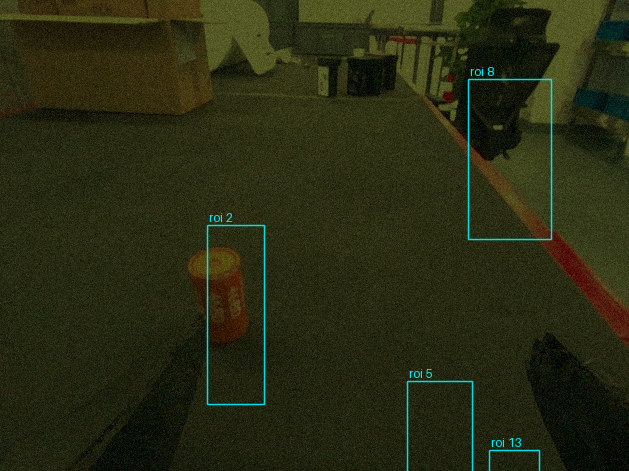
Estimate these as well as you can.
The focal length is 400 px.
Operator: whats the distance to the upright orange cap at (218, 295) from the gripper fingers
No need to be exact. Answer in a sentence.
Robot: The distance separating the upright orange cap at (218, 295) from the fingertips is 263 mm.
